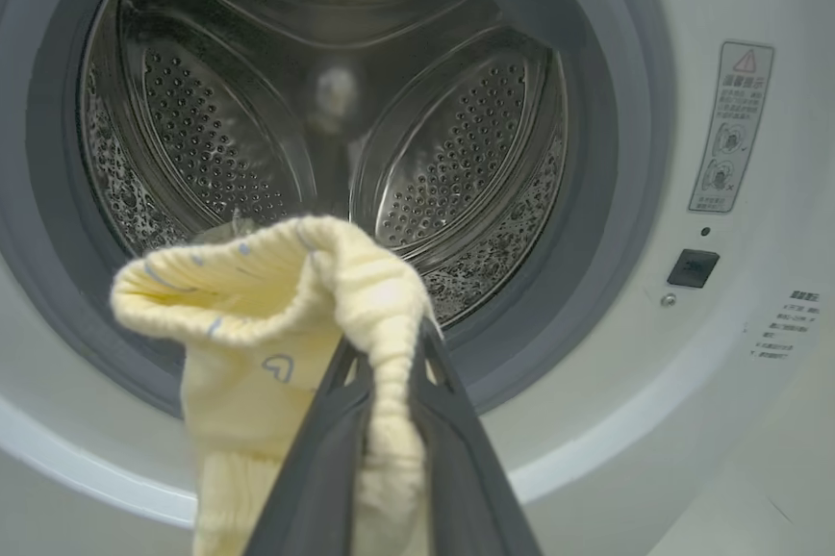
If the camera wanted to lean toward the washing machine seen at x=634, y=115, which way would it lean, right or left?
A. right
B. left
A
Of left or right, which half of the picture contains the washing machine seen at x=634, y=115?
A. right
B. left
A
